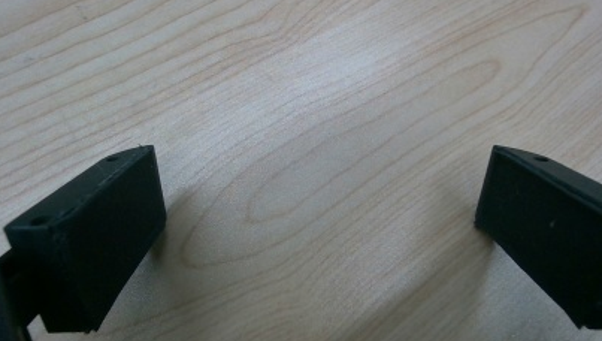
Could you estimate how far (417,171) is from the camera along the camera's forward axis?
102 millimetres

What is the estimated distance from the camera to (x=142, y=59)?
4.61 inches

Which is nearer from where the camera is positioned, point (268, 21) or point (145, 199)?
point (145, 199)

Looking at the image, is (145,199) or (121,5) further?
(121,5)

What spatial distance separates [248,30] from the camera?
0.402 ft

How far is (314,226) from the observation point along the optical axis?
9.6cm

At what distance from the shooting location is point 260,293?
89 mm

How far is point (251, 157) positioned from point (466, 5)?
4.16 inches

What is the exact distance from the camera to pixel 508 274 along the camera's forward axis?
9.2 centimetres

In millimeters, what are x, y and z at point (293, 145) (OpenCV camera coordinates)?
(-2, -8, 105)

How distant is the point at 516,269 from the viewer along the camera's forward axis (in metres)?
0.092

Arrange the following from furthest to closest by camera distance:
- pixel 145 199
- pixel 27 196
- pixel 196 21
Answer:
1. pixel 196 21
2. pixel 27 196
3. pixel 145 199

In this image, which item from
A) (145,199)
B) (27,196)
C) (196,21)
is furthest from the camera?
(196,21)

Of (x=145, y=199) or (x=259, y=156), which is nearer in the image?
(x=145, y=199)

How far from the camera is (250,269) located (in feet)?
0.299

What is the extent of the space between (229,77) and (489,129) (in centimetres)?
9.1

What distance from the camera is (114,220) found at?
0.065 meters

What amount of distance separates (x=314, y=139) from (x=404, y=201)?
34mm

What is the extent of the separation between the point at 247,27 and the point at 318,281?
0.095 m

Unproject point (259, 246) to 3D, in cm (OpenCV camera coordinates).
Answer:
(-1.2, 2.2, 9.3)

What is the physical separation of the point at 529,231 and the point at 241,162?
3.07 inches

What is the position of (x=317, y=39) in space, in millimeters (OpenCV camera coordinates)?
(6, -49, 121)

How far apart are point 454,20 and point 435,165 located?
0.064 m
